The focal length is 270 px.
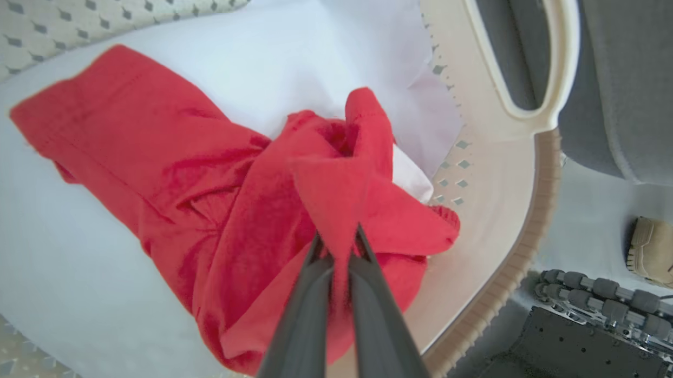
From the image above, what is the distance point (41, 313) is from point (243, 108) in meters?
0.17

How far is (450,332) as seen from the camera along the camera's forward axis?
0.378 feet

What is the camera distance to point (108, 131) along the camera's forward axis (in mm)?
145

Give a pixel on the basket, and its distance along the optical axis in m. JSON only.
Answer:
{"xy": [502, 158], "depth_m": 0.151}

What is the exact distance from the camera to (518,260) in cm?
12.5

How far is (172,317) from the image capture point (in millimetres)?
161

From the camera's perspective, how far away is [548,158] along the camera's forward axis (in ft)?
0.43

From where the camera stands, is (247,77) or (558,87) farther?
(247,77)

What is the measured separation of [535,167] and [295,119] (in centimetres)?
14.0

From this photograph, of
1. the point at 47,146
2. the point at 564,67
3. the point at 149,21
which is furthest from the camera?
the point at 149,21

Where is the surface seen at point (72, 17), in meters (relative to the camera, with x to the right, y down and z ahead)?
(-0.140, -0.092, 0.134)

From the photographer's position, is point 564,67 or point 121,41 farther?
point 121,41

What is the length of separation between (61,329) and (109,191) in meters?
0.08

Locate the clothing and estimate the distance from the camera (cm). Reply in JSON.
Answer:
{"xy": [192, 174], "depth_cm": 15.5}

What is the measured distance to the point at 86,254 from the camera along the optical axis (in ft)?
0.47

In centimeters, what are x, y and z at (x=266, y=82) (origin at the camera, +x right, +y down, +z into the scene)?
(-4.9, -7.4, 18.6)

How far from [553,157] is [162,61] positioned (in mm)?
225

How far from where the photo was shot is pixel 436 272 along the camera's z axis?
14.6cm

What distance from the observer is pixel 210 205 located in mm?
154
